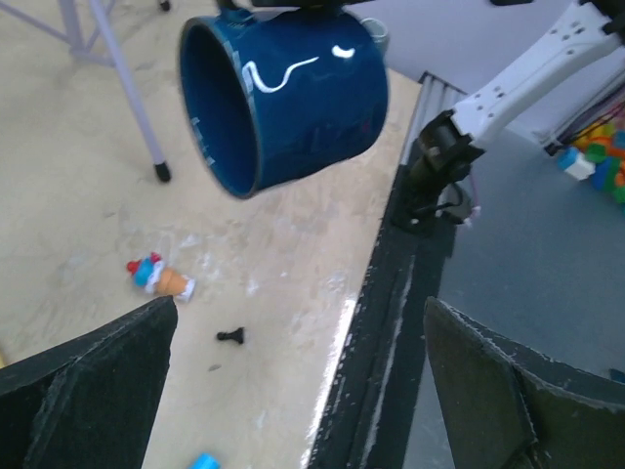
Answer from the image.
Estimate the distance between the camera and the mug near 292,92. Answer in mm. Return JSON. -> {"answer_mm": 173}
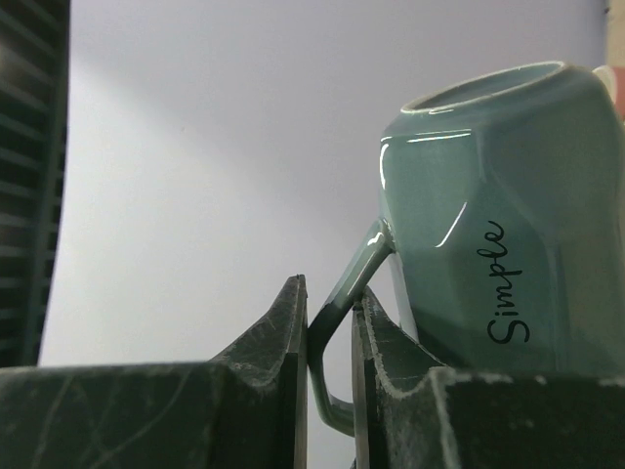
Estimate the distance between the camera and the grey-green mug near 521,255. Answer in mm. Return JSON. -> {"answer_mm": 102}
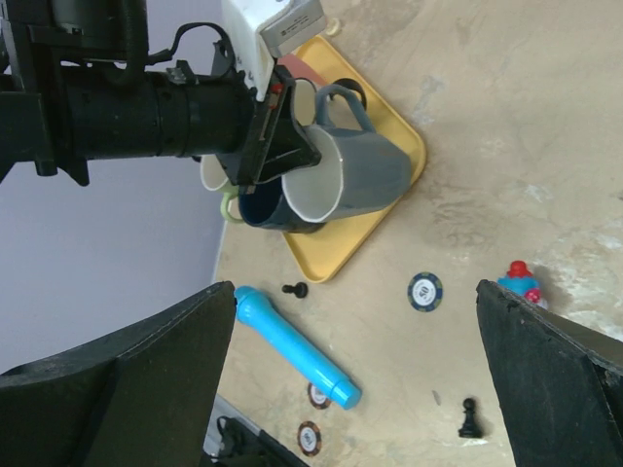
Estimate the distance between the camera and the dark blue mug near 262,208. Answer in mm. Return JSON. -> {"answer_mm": 517}
